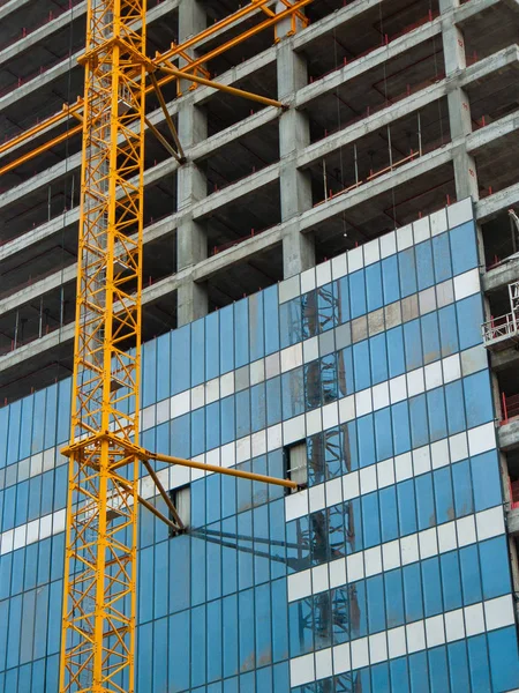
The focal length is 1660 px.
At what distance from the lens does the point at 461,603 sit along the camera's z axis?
77.4 m

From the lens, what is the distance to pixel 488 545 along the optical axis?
77.8 meters

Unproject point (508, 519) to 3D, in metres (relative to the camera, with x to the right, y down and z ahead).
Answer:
(11.67, 8.09, 77.88)

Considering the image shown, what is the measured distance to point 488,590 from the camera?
76750 mm

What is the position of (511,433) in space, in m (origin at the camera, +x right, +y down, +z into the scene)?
(12.06, 4.17, 79.38)

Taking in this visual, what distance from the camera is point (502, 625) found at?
75562 millimetres

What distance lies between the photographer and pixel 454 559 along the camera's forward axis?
78625 millimetres

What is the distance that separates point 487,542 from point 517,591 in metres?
2.88

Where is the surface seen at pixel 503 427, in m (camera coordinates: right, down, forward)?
(11.74, 3.91, 79.88)

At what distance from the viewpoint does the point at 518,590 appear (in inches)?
3002

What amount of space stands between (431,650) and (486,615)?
324 cm

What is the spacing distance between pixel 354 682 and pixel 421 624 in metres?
4.59

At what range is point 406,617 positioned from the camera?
79062 millimetres

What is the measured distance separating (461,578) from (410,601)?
296 centimetres

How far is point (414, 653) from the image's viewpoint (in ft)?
256

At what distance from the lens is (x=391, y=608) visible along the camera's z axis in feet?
262

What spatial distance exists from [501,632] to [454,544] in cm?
531

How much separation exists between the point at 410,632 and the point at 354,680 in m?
3.84
